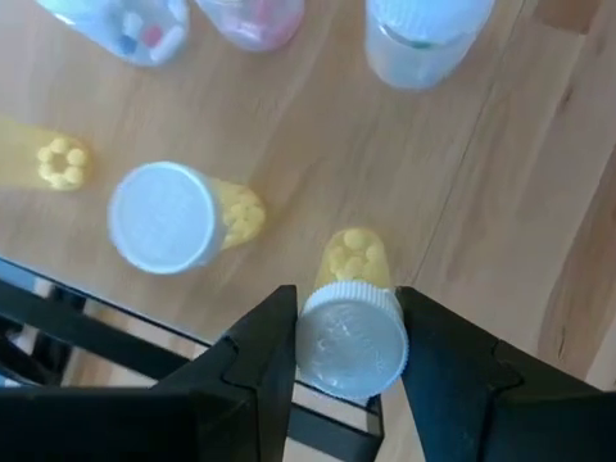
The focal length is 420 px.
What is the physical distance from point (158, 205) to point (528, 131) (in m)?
0.266

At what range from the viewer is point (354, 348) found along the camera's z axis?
3.46 inches

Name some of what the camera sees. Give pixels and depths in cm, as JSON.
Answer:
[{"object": "upright yellow pill bottle", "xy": [349, 320], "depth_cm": 8.8}, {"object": "shelf", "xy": [440, 193], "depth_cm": 14.9}]

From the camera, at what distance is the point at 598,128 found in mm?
273

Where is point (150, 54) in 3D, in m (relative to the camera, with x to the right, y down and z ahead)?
(-0.058, -0.065, 0.155)

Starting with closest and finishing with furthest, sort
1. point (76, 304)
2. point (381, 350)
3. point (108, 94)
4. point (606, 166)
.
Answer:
point (381, 350), point (76, 304), point (108, 94), point (606, 166)

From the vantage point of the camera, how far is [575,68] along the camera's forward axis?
273mm

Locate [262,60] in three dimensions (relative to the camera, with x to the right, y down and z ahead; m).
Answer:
(-0.017, -0.063, 0.155)

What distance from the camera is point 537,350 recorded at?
0.937 ft

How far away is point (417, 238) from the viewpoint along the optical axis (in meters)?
0.151

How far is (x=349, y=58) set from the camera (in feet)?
0.494

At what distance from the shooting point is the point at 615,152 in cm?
27.2

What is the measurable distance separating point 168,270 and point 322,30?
0.343 feet

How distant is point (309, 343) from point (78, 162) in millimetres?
124

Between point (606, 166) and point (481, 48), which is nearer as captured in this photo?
point (481, 48)

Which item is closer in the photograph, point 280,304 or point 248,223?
point 280,304

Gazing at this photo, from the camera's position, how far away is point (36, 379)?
1.013ft

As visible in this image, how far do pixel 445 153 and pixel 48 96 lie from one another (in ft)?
0.515
